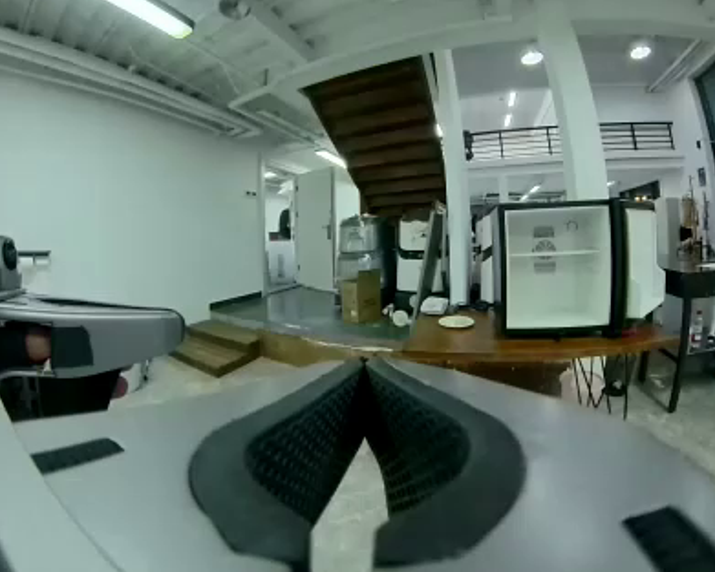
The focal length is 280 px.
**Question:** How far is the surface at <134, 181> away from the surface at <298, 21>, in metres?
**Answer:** Around 2.96 meters

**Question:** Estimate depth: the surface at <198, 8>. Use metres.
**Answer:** Around 1.57 meters

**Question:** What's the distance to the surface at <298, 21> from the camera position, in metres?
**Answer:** Around 2.00 meters

